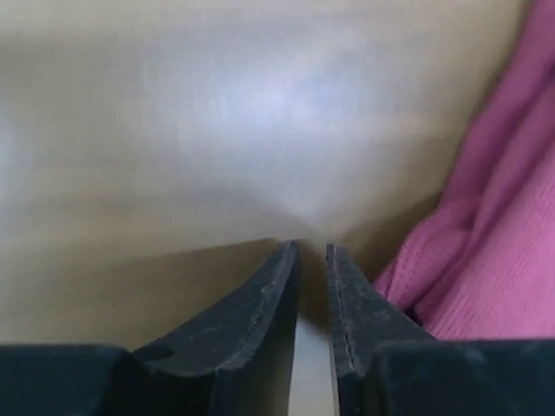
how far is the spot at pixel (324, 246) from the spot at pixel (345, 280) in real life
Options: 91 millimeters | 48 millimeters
48 millimeters
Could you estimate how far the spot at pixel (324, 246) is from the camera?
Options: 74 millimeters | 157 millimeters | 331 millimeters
157 millimeters
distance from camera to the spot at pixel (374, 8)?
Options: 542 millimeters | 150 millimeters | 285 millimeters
150 millimeters
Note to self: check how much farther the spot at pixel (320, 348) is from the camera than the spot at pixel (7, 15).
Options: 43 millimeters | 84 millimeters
43 millimeters
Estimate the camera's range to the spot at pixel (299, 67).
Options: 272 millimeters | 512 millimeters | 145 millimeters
145 millimeters
